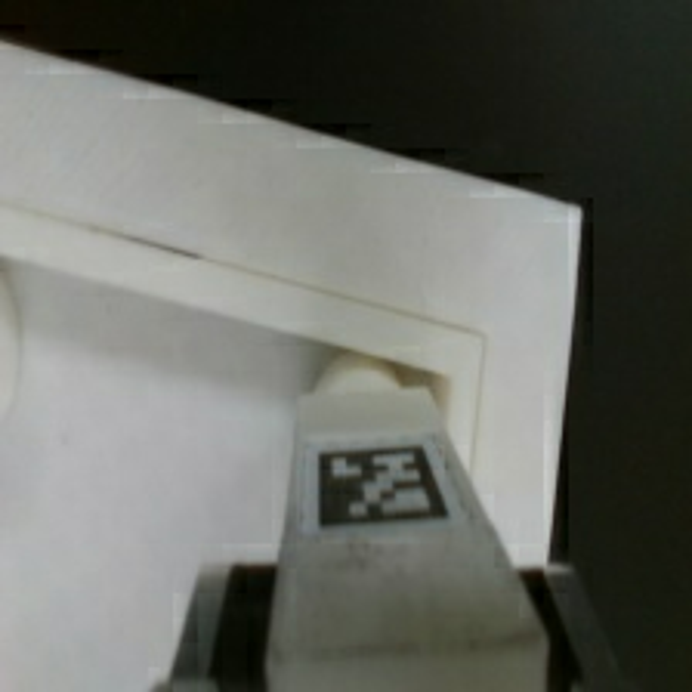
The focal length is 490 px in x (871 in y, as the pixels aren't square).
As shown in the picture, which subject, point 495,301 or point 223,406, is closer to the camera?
point 495,301

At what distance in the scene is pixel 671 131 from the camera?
142mm

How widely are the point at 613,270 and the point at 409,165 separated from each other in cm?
7.1

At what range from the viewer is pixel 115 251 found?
11.4cm

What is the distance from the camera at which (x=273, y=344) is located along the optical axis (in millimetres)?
140

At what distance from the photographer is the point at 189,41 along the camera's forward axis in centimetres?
13.7

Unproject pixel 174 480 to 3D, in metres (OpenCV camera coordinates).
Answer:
(-0.051, 0.023, 0.142)

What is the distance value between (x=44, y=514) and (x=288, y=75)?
0.10m

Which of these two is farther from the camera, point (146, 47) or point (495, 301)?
point (146, 47)

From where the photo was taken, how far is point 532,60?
0.14m

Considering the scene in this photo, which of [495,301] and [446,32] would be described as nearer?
[495,301]

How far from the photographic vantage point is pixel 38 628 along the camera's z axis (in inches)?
5.66

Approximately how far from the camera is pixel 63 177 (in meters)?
0.11

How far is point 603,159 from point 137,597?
6.05 inches

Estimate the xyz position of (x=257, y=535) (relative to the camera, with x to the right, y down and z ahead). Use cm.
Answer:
(-2.7, 3.2, 14.3)

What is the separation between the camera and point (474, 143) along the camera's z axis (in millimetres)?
141

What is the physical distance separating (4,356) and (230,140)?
0.259ft

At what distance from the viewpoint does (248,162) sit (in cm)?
11.3

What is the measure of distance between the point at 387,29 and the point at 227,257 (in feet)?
0.20

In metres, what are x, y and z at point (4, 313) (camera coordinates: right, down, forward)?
(-0.097, -0.004, 0.136)

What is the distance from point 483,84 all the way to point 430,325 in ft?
0.16
